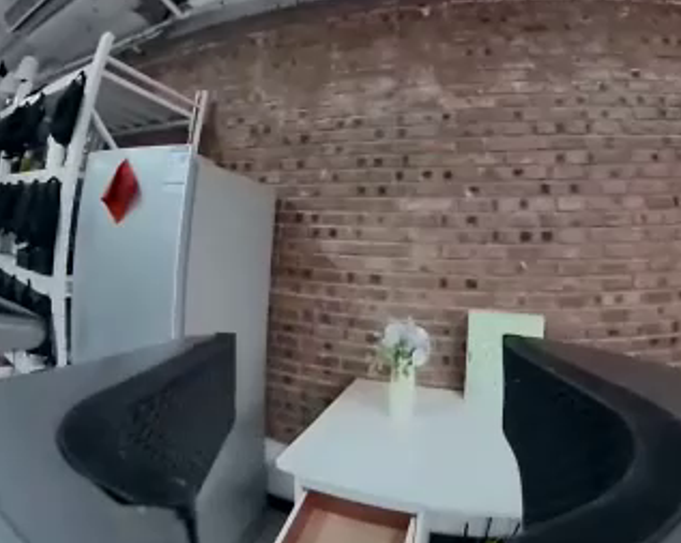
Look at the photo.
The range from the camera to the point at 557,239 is one thousand thirty millimetres.
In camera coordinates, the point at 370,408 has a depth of one thousand ninety-six millimetres.
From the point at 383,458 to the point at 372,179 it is nine hundred forty-eight millimetres.
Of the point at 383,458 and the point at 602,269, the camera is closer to the point at 383,458.
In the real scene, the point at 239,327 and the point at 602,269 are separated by one thousand three hundred twenty-two millimetres, point to point.
